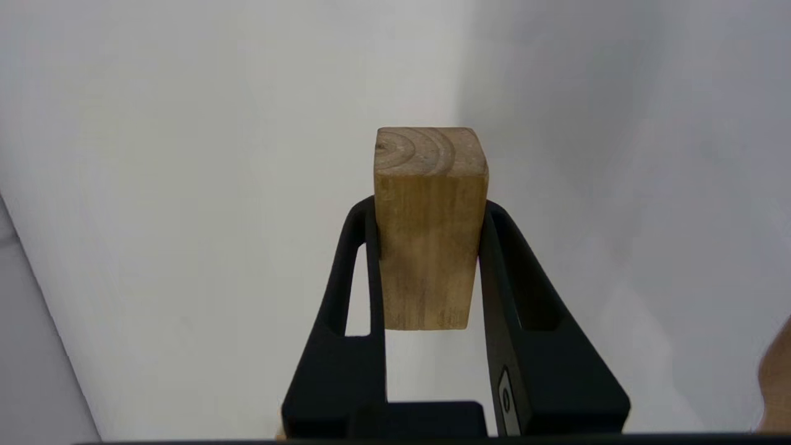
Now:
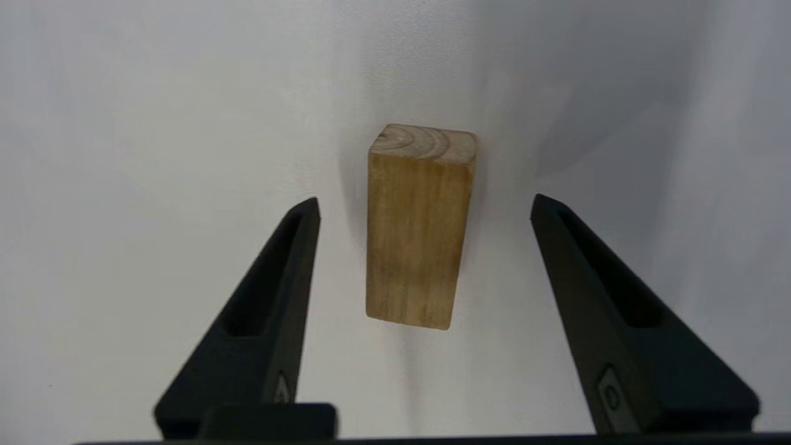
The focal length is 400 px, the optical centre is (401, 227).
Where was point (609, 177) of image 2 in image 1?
[615, 37]
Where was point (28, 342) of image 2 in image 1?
[106, 154]
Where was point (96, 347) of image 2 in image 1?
[169, 162]
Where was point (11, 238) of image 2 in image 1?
[134, 44]
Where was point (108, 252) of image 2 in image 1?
[216, 65]
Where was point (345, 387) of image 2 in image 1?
hidden
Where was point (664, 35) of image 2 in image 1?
out of view
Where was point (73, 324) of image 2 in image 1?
[156, 136]
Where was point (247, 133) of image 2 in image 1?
out of view
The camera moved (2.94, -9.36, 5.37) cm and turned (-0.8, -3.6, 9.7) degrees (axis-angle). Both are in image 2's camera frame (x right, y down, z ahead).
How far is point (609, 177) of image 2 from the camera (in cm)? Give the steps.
Same point in image 1: (615, 37)
Lens distortion: small
Without the rotation = (615, 37) rotated by (0.8, 3.6, -9.7) degrees = (612, -14)
Disparity in y = -14 − 177 = -191 px
Pixels from centre = -14 − 227 = -241 px
Depth = (focal length × move down − pixels from centre × move ahead) / disparity = (400 × (-9.36) − (-241) × 5.37) / (-191) = (-3744 − (-1294.17)) / (-191) = -2449.83 / (-191) = 12.8 cm
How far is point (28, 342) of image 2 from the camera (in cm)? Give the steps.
Same point in image 1: (106, 154)
Lens distortion: small
Without the rotation = (106, 154) rotated by (0.8, 3.6, -9.7) degrees = (135, 198)
Disparity in y = 198 − 342 = -144 px
Pixels from centre = 198 − 227 = -29 px
Depth = (focal length × move down − pixels from centre × move ahead) / disparity = (400 × (-9.36) − (-29) × 5.37) / (-144) = (-3744 − (-155.73)) / (-144) = -3588.27 / (-144) = 24.9 cm
